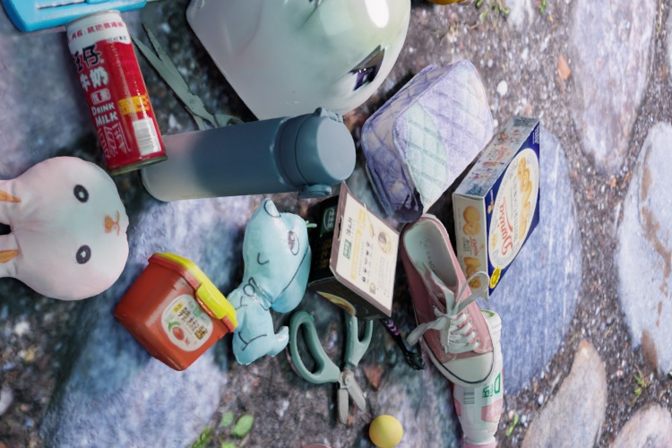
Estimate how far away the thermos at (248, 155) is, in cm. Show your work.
Edge pixels: (142, 184), (354, 146)
Physical span across the line of sight ≈ 18.7 cm
Span in pixels = √((354 - 142)² + (184 - 146)²) = 215 px
Focal length ≈ 820 px
Distance = focal length × physical span / span in pixels = 820 × 18.7 / 215 = 71.3 cm
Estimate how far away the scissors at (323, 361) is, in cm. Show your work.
Edge pixels: (345, 313), (344, 424)
Physical span across the line of sight ≈ 12.7 cm
Span in pixels = √((345 - 344)² + (424 - 313)²) = 111 px
Distance = focal length × physical span / span in pixels = 820 × 12.7 / 111 = 93.8 cm
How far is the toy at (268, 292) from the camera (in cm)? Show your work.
Edge pixels: (288, 212), (246, 365)
Physical span across the line of sight ≈ 16.6 cm
Span in pixels = √((288 - 246)² + (365 - 212)²) = 159 px
Distance = focal length × physical span / span in pixels = 820 × 16.6 / 159 = 85.6 cm
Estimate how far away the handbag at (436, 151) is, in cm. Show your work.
Edge pixels: (373, 188), (484, 86)
Physical span across the line of sight ≈ 18.6 cm
Span in pixels = √((484 - 373)² + (188 - 86)²) = 151 px
Distance = focal length × physical span / span in pixels = 820 × 18.6 / 151 = 101.0 cm
